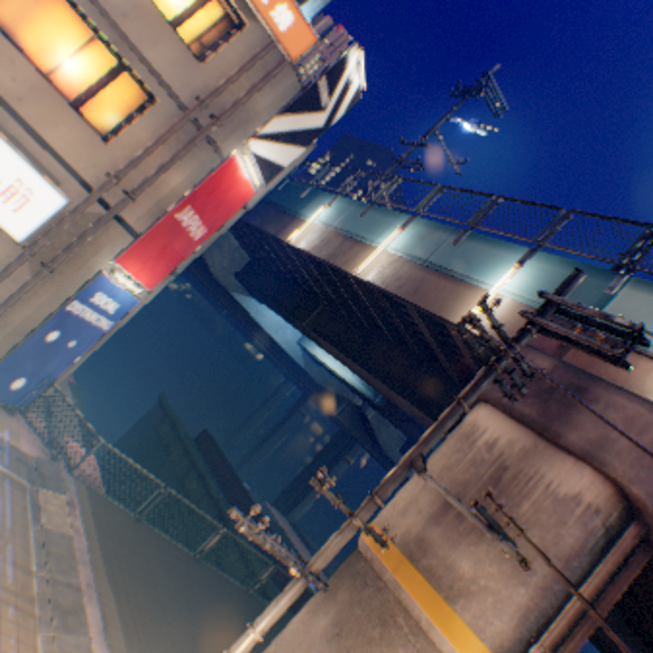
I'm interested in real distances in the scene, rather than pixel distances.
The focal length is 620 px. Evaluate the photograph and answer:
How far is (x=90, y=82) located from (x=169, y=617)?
12554mm

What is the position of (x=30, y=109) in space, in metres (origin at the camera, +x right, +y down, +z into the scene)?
(-6.50, -4.85, 14.12)

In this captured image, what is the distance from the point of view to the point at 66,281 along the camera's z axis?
15572mm

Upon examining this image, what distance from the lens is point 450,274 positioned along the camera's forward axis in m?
15.3

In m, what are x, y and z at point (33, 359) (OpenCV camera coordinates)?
(-7.51, 0.81, 16.84)

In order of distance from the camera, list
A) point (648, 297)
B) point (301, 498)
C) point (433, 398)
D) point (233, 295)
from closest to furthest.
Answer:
point (648, 297) < point (433, 398) < point (233, 295) < point (301, 498)

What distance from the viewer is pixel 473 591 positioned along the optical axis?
8.76m

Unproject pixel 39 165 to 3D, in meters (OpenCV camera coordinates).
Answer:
(-6.57, -3.77, 14.79)

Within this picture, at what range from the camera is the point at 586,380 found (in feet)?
32.1

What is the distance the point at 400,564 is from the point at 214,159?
11169 millimetres

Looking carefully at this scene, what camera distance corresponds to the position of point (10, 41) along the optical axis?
1366 cm

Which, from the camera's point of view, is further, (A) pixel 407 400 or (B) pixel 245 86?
(A) pixel 407 400

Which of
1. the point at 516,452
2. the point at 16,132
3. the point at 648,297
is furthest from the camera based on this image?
the point at 16,132

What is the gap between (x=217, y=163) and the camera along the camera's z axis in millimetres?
16593

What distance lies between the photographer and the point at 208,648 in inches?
591

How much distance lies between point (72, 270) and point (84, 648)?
27.4 ft

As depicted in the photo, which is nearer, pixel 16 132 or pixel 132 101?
pixel 16 132

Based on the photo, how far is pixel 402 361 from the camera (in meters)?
19.8

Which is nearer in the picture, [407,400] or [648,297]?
[648,297]

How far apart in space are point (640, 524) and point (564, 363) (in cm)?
283

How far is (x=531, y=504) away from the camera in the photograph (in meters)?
9.07

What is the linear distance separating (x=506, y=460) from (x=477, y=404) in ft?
4.85

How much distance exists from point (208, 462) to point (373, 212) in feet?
56.9
